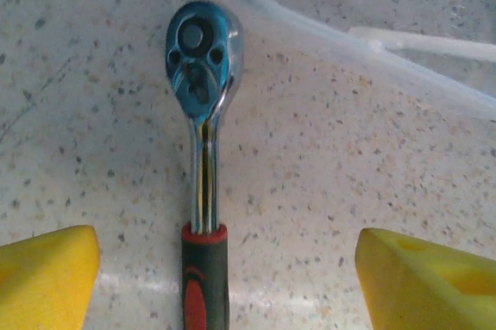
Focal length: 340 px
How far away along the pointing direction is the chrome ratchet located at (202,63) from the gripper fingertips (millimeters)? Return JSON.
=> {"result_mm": 45}
